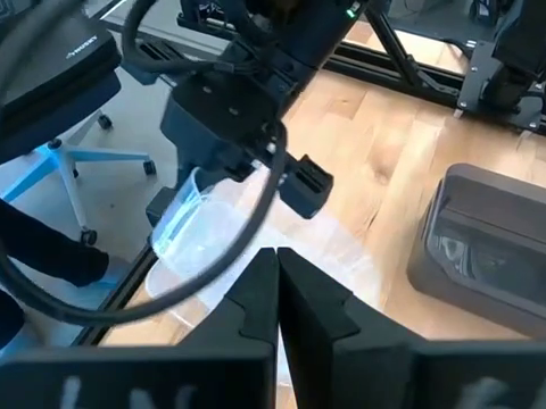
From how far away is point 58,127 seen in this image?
1147 mm

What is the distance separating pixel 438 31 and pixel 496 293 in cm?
215.9

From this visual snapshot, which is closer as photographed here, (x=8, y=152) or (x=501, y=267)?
(x=501, y=267)

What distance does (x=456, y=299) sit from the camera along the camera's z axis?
1.501 ft

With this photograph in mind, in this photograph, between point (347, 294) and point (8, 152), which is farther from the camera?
point (8, 152)

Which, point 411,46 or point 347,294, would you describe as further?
point 411,46

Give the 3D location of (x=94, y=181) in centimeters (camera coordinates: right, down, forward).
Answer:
(-83.4, -10.9, 166.3)

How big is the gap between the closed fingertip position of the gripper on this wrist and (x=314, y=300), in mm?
37

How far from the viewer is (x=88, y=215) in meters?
1.549

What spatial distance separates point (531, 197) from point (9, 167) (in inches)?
71.12

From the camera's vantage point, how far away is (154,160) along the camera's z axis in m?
1.753

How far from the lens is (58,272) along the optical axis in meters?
1.107

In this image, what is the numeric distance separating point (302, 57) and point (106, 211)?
1.519 meters

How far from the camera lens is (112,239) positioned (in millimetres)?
1488

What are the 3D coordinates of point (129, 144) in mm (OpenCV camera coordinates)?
(-728, -302, 1811)

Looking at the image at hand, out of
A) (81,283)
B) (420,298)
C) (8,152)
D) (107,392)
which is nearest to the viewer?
(107,392)

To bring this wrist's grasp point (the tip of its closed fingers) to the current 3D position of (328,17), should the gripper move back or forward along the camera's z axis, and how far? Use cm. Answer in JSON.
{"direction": "forward", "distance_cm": 12.8}

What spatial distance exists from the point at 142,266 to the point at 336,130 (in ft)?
1.267

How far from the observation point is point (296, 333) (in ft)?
0.273

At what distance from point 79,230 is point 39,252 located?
0.434 metres

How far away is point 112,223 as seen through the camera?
153.3 centimetres

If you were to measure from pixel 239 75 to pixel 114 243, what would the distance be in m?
1.394

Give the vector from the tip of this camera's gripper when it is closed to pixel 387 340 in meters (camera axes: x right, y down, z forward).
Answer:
(0.016, 0.003, -0.050)

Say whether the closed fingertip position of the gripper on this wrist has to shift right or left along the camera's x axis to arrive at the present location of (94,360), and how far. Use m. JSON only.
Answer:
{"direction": "left", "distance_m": 0.018}

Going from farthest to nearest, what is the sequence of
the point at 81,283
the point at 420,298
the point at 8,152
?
1. the point at 81,283
2. the point at 8,152
3. the point at 420,298

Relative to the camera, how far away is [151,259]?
487 millimetres

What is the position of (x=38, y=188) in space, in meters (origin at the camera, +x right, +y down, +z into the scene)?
(-1.047, -0.074, 1.557)
